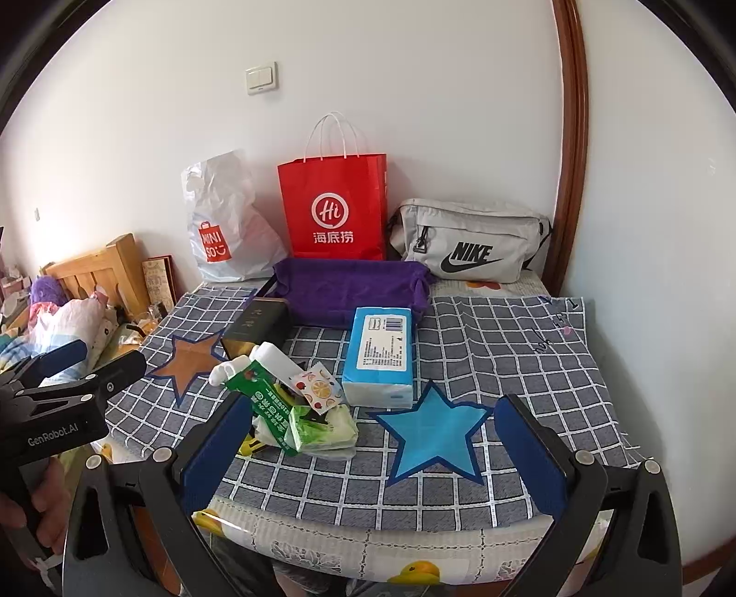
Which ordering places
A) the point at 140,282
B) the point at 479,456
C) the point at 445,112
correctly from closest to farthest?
the point at 479,456, the point at 445,112, the point at 140,282

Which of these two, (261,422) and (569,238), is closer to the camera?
(261,422)

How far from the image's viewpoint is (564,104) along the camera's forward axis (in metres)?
0.484

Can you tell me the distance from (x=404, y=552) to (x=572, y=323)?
55.5 centimetres

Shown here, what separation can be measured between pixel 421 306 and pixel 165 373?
489mm

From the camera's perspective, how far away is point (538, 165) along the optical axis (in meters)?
0.599

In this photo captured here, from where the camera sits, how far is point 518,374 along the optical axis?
39.1 centimetres

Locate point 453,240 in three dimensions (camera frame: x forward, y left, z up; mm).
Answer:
(598, -186, 130)

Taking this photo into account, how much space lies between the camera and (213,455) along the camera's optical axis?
0.235ft

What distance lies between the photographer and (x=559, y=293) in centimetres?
71.4

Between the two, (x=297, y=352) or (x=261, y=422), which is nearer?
(x=261, y=422)

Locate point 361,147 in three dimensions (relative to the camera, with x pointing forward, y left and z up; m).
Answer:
(0.641, 0.019, 0.377)

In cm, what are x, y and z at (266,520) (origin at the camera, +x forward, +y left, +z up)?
(23.0, 11.6, -24.4)

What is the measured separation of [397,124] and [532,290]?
0.517 metres

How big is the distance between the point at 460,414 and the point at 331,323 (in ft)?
0.888

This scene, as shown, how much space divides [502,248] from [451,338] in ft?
0.883

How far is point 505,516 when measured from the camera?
21.7 cm

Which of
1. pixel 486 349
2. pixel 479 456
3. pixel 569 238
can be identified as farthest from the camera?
pixel 569 238

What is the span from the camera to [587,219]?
545 mm

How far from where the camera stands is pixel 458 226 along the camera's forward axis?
591 millimetres

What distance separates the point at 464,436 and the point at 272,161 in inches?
29.56

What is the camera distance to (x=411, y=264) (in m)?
0.634

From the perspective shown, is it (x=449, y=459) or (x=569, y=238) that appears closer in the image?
(x=449, y=459)
